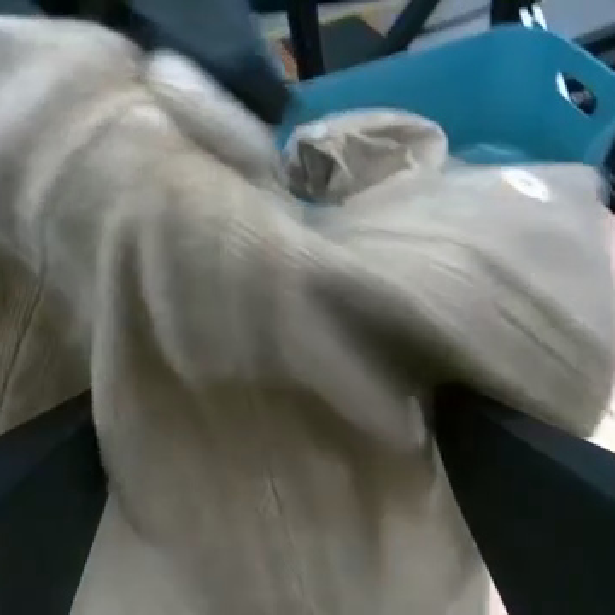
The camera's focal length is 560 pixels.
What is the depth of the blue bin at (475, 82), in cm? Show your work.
Actual size ≈ 11.4 cm
Opposite edges: (456, 155), (458, 41)
Size in the image = √((458 - 456)² + (155 - 41)²) = 114 px
Depth = focal length × actual size / size in the image = 560 × 11.4 / 114 = 56.0 cm
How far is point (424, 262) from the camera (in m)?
0.087
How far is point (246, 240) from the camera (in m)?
0.076
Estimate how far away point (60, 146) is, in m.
0.076
